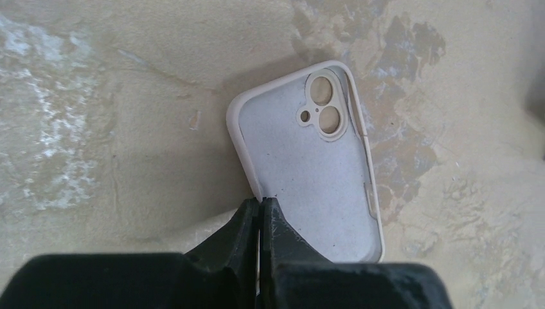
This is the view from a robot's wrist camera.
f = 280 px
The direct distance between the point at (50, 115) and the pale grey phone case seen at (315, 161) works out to one hundred twenty-eight millimetres.
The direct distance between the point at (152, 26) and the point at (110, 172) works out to sixty-six millimetres.
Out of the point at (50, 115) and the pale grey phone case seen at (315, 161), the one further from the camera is the pale grey phone case seen at (315, 161).
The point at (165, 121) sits one hundred twenty-seven millimetres from the camera.
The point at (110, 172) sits one hundred twenty-one millimetres from the camera.
